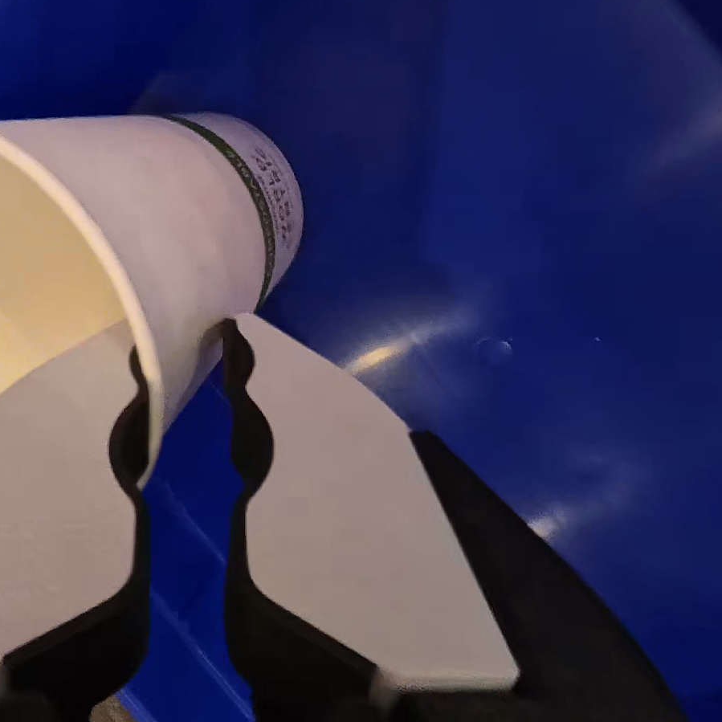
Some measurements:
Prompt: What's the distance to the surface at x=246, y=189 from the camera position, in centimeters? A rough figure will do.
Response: The depth is 16 cm.

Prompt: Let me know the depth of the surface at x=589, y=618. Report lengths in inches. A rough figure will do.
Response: 3 in.

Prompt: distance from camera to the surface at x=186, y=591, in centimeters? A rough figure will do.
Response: 20 cm, roughly.

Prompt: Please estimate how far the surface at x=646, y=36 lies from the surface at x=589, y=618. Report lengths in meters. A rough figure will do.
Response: About 0.14 m apart.

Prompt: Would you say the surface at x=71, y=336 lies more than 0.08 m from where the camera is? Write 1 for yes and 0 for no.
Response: 1

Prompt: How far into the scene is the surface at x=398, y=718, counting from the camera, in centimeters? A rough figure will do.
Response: Depth: 7 cm.

